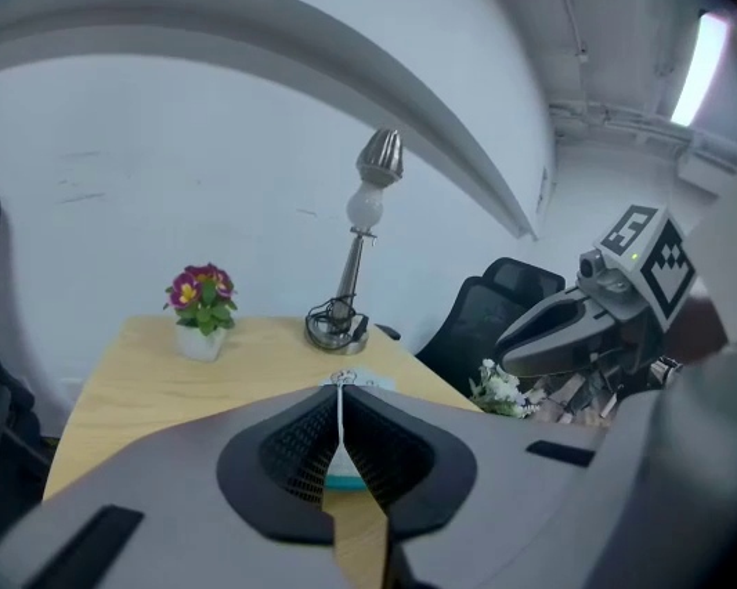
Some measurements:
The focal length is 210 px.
Query: How much farther into the scene does the point at (528, 304) lie than the point at (252, 123)?
Result: 38.3 cm more distance.
Query: what's the real distance the point at (154, 260) to the point at (176, 271)
Result: Roughly 6.6 cm.
Query: Camera distance of the point at (176, 271)?
Result: Roughly 41.2 cm.
Query: Of the two, the point at (235, 291) and the point at (380, 314), which one is farther back?
Result: The point at (380, 314).
